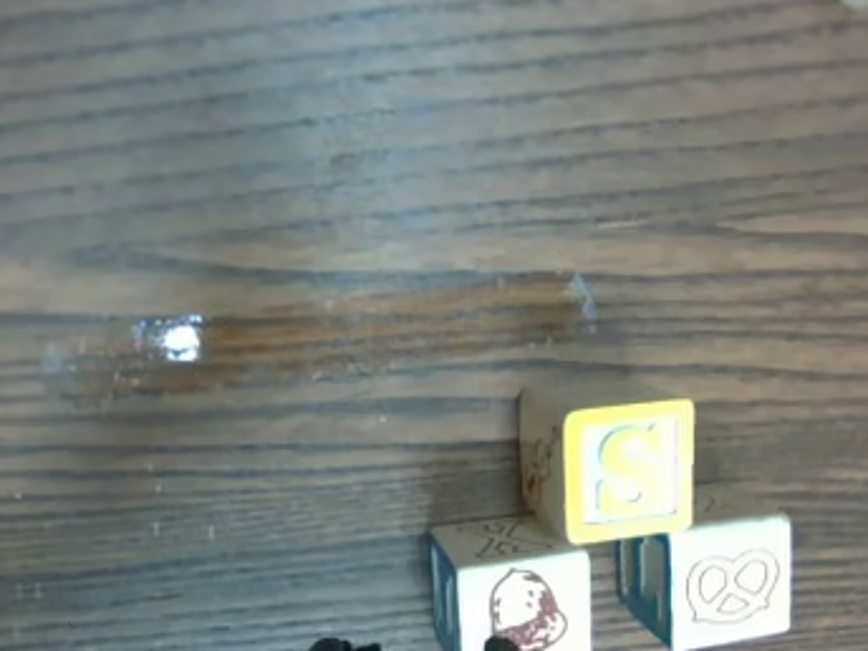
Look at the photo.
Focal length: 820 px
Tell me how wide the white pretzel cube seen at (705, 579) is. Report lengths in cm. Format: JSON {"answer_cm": 4.0}
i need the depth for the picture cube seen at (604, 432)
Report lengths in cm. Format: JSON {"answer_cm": 17.7}
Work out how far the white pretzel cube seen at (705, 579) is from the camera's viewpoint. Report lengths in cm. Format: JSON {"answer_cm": 18.6}
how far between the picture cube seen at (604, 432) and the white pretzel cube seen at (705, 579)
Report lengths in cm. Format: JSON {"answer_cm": 4.3}
